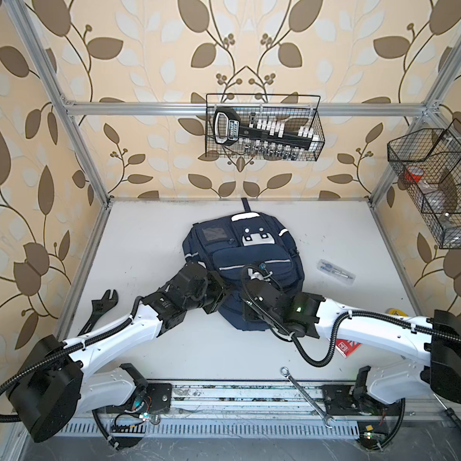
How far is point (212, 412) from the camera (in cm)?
73.6
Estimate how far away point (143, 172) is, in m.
1.153
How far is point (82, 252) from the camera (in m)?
1.108
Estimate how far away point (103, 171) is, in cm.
116.5
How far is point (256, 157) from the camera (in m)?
1.133
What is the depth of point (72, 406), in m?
0.436
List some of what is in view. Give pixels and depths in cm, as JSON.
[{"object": "black socket set holder", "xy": [228, 128], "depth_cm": 87.6}, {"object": "silver combination wrench", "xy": [285, 371], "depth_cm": 79.9}, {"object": "red object in basket", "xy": [415, 173], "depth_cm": 81.6}]
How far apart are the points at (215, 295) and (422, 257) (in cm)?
76.4
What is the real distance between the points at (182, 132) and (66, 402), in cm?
85.5
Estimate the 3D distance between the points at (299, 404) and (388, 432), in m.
0.222
